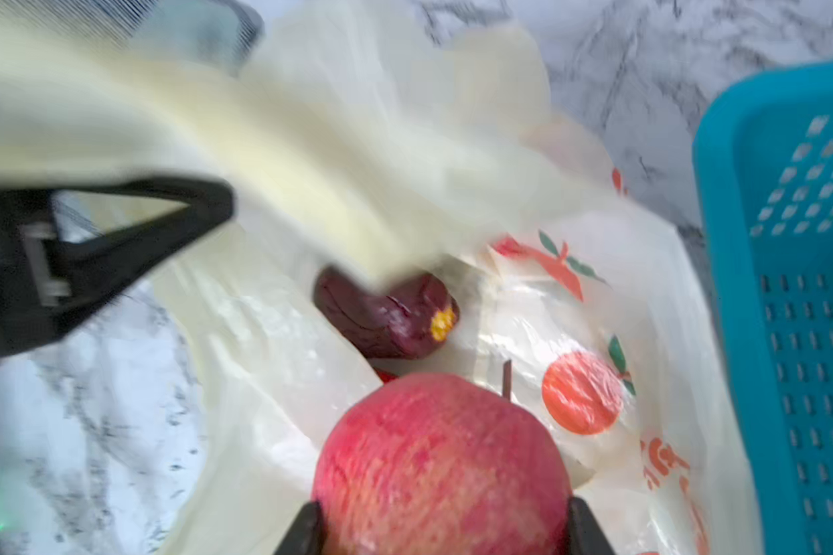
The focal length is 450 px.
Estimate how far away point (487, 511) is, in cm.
8.0
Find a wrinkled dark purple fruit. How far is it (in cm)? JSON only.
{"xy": [402, 322], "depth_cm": 23.8}
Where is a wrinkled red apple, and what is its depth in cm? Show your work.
Location: (442, 487)
Edges: (326, 532), (564, 532)
Apparent size = 564 − 326 = 238 px
Actual size ≈ 4.4 cm
Depth = focal length × actual size / apparent size = 450 × 4.4 / 238 = 8.3 cm
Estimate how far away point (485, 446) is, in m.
0.09
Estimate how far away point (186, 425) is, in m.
0.32
